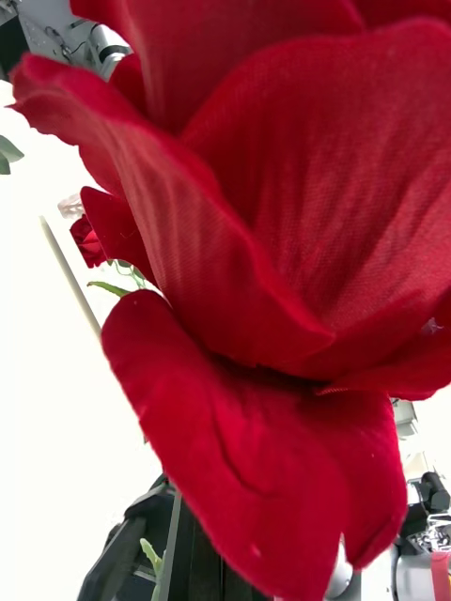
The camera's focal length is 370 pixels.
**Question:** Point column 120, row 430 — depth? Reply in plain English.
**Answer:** The z-distance from the camera to point column 120, row 430 is 0.600 metres.

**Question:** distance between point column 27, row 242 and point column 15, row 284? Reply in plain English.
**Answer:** The straight-line distance between point column 27, row 242 and point column 15, row 284 is 0.076 metres.

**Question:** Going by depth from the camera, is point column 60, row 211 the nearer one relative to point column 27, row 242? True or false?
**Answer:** False

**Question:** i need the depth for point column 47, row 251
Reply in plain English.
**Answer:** The camera's distance to point column 47, row 251 comes out to 0.563 metres.

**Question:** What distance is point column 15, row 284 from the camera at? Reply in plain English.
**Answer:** From the lens, point column 15, row 284 is about 0.484 metres away.

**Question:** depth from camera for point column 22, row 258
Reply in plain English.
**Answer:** The depth of point column 22, row 258 is 0.508 metres.

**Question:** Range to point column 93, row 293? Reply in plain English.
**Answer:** From the viewpoint of this photo, point column 93, row 293 is 0.642 metres away.

